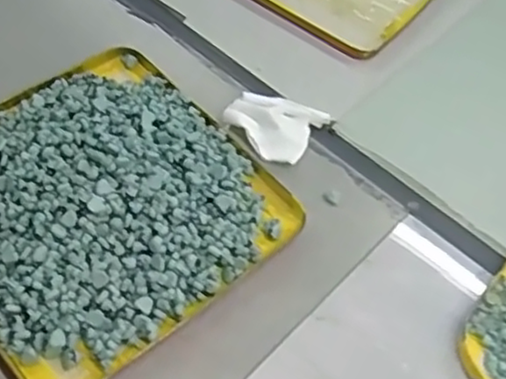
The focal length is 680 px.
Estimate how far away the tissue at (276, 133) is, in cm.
58.2
